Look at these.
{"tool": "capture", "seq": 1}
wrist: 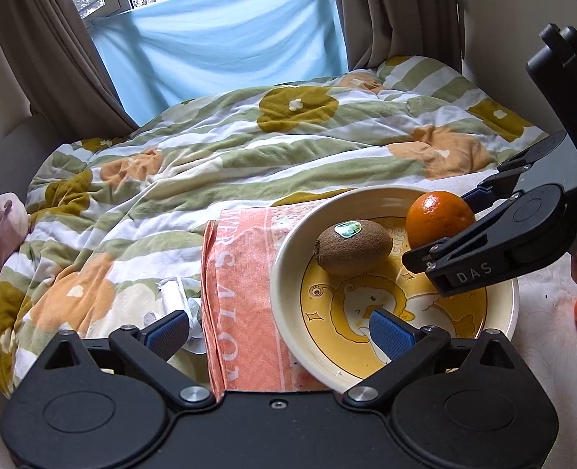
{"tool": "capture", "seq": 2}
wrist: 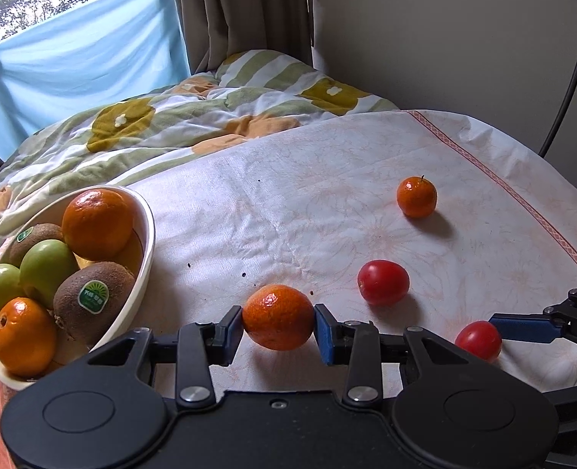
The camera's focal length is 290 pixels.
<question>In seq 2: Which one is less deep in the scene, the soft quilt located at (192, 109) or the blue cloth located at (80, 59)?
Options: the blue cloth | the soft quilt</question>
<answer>the soft quilt</answer>
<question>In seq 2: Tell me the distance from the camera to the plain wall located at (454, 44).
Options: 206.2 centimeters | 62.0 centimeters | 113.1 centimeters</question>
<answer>62.0 centimeters</answer>
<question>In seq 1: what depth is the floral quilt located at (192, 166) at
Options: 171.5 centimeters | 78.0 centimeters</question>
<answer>78.0 centimeters</answer>
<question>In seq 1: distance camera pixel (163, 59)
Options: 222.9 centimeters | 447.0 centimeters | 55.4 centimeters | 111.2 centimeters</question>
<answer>111.2 centimeters</answer>
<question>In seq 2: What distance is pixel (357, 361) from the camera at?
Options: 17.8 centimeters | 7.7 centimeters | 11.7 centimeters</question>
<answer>7.7 centimeters</answer>
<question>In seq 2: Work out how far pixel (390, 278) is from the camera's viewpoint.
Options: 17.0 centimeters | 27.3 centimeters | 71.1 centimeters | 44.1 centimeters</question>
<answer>17.0 centimeters</answer>
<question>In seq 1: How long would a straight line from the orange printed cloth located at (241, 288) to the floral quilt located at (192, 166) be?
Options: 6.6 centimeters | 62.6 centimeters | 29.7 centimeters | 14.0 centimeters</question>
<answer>62.6 centimeters</answer>
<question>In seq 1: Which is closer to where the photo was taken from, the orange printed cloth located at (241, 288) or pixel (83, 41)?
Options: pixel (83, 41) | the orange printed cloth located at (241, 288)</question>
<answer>the orange printed cloth located at (241, 288)</answer>
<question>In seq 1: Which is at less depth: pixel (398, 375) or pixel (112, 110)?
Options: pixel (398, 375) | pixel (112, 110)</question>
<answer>pixel (398, 375)</answer>
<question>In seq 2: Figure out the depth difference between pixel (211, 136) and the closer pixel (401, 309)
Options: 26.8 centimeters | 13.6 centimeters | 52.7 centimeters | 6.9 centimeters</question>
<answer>52.7 centimeters</answer>
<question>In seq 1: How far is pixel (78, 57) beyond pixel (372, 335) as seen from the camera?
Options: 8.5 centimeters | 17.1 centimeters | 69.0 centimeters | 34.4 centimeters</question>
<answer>69.0 centimeters</answer>
